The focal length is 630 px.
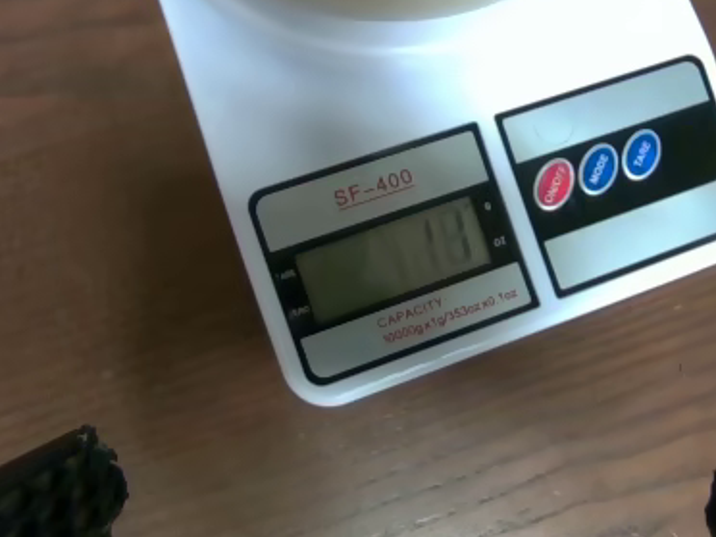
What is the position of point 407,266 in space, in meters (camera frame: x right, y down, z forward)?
(0.014, -0.001, 0.171)

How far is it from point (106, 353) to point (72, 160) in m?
0.059

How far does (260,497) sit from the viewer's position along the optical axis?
179 mm

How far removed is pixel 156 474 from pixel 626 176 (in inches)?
6.19

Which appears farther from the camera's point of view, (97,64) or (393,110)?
(97,64)

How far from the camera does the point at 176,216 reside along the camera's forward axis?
192mm

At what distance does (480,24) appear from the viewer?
0.172m

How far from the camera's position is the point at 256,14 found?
17.1 cm

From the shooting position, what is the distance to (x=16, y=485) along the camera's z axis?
79 mm

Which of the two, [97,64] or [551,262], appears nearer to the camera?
[551,262]

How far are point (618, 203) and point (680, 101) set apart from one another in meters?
0.036

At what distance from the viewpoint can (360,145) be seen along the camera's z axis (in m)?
0.171

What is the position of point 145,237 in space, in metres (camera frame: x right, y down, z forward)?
(-0.062, -0.009, 0.191)

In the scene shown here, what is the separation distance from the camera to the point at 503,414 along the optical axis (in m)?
0.182

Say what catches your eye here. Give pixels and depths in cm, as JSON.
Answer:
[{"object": "scale", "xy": [435, 139], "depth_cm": 17.2}]

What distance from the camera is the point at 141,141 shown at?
7.69 inches

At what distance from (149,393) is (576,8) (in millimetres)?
166
